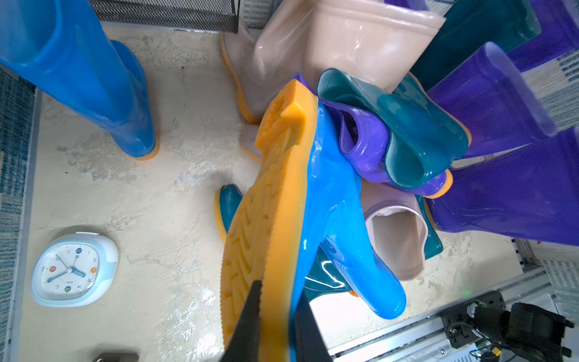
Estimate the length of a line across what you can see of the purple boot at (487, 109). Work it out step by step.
Physical span: about 14.6 cm
Edges: (458, 67), (514, 147)
Span in the image = sqrt((514 - 458)^2 + (147 - 67)^2) = 98 px
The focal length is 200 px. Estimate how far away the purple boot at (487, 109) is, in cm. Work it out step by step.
Distance = focal length * physical span / span in the image = 200 * 14.6 / 98 = 29.8 cm
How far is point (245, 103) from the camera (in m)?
0.429
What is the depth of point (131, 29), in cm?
46.1
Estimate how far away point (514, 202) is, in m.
0.366
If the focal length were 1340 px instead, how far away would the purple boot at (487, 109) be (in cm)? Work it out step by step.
Distance = focal length * physical span / span in the image = 1340 * 14.6 / 98 = 199.6 cm
